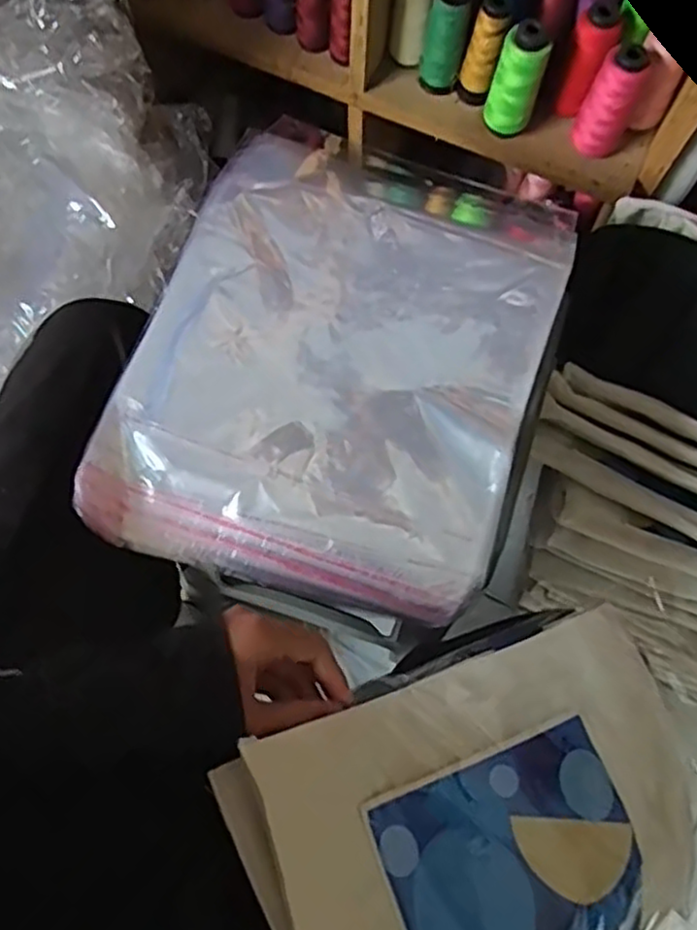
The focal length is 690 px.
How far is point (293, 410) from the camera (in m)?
0.508
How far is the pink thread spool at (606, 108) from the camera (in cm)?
71.5
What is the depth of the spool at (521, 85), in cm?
71.4
